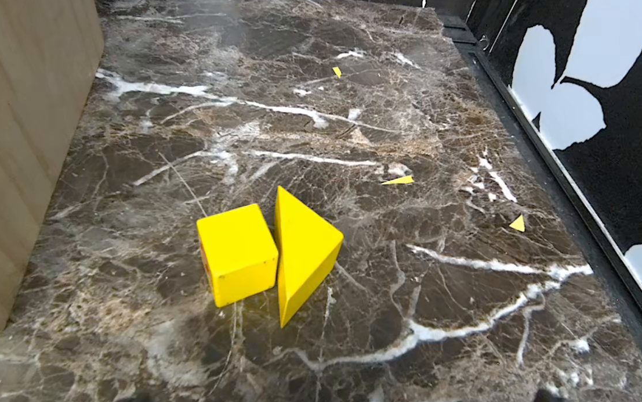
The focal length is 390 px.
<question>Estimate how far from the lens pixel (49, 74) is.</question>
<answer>0.201 metres</answer>
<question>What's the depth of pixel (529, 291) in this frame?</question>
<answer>0.218 metres</answer>
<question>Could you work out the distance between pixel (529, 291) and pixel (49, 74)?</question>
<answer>0.278 metres</answer>
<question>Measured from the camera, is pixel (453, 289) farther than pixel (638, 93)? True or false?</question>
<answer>false</answer>
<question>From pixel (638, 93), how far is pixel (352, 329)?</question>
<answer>0.299 metres</answer>
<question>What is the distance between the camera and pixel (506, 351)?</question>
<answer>0.195 metres</answer>
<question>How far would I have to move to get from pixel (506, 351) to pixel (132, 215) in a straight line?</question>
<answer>0.202 metres</answer>
